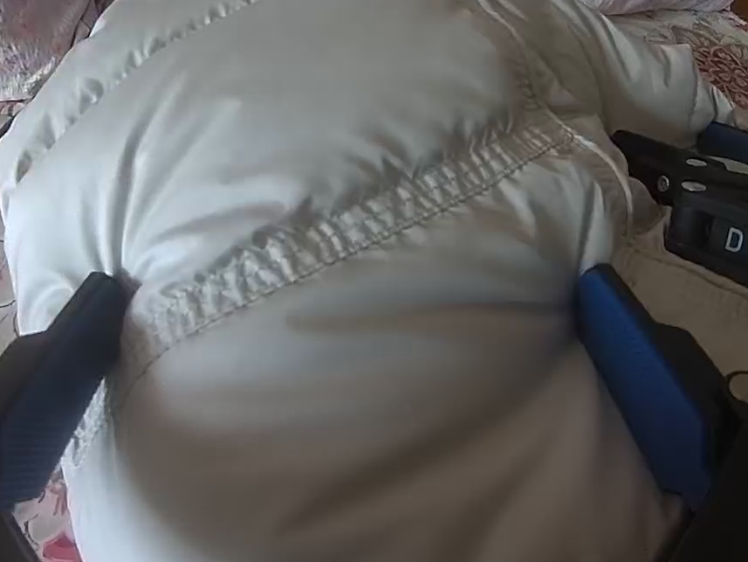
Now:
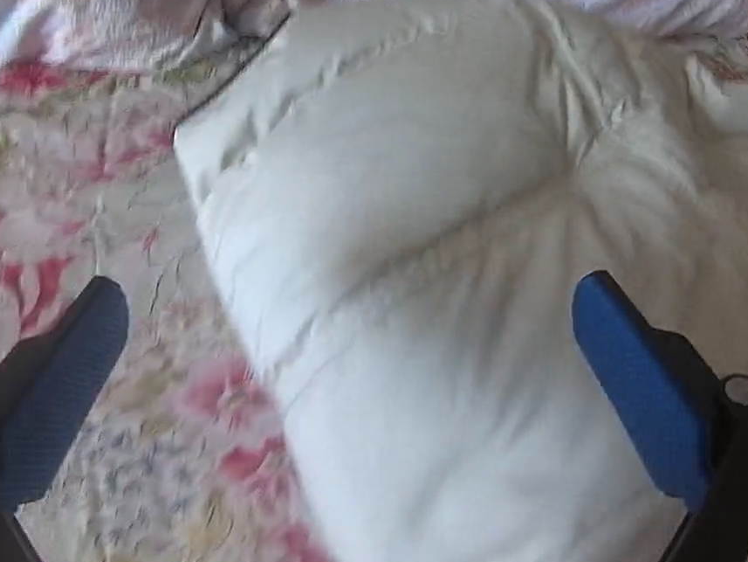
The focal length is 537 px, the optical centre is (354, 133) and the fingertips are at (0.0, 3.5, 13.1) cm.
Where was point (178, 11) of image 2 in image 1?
[47, 28]
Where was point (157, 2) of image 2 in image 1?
[22, 19]
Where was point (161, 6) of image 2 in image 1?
[27, 24]
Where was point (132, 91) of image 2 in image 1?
[3, 119]
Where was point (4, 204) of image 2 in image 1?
out of view
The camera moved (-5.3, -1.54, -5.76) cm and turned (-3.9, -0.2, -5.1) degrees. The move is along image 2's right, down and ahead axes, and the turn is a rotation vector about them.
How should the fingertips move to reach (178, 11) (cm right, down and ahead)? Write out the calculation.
In image 1: (47, 28)
Lens distortion: too large to triangulate
Depth by eye ≈ 30.7 cm
Right of the camera ≈ -10.6 cm
Down from the camera ≈ -7.3 cm
Offset = (right, down, depth) - fingertips = (-10.6, -7.3, 30.7) - (0.0, 3.5, 13.1) = (-10.6, -10.8, 17.6) cm
Between the fingers? no
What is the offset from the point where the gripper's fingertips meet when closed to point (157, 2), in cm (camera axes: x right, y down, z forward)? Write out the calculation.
In image 1: (22, 19)
Lens distortion: too large to triangulate
Depth by eye ≈ 29.7 cm
Right of the camera ≈ -11.7 cm
Down from the camera ≈ -7.8 cm
Offset = (right, down, depth) - fingertips = (-11.7, -7.8, 29.7) - (0.0, 3.5, 13.1) = (-11.7, -11.3, 16.6) cm
Between the fingers? no
